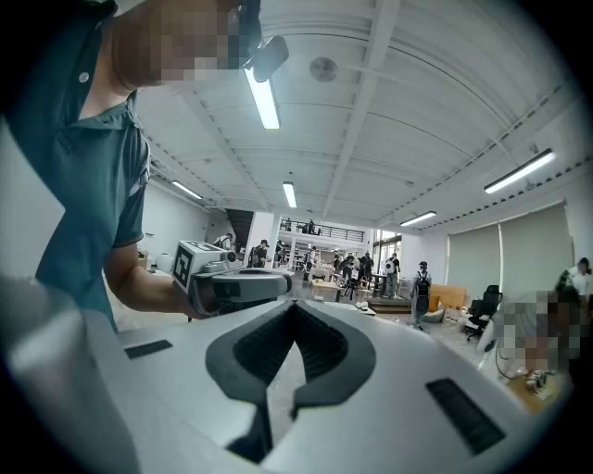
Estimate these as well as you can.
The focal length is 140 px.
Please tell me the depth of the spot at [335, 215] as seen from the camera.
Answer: roughly 440.1cm
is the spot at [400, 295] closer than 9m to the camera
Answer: yes
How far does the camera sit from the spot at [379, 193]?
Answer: roughly 263.0cm
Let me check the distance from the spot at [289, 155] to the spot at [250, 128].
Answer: roughly 72.3cm
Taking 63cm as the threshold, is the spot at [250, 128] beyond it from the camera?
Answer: yes
